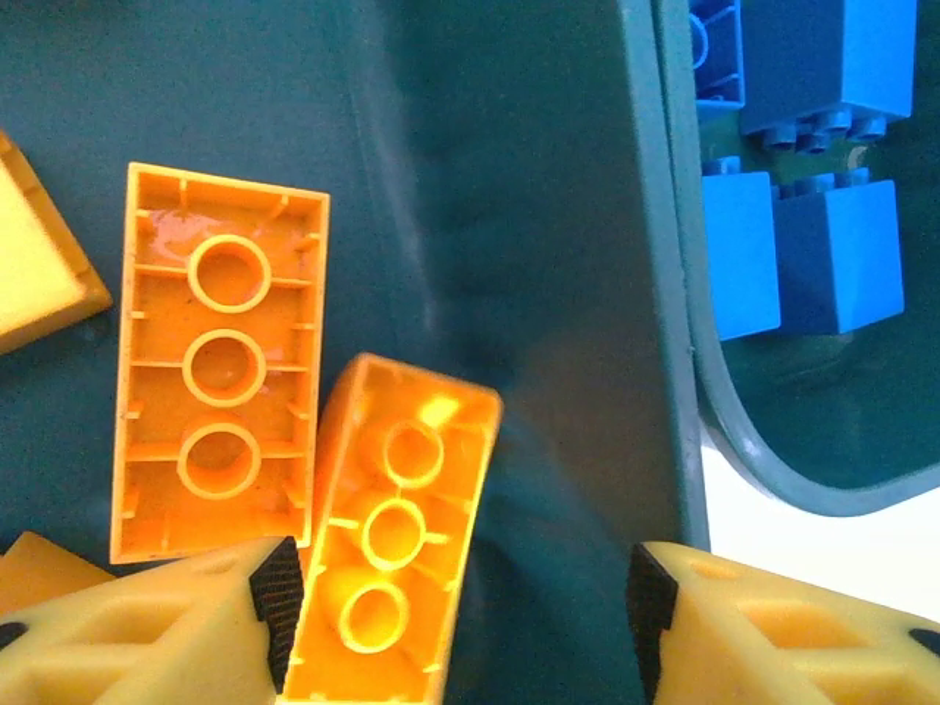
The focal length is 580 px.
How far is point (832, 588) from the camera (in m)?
0.214
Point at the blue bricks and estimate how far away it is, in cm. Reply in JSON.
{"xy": [837, 250], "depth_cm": 15.1}
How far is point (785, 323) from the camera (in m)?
0.164
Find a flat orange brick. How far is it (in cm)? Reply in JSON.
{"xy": [221, 367], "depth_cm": 9.8}
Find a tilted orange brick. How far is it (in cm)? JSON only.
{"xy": [389, 536], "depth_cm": 11.1}
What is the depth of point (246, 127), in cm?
11.7
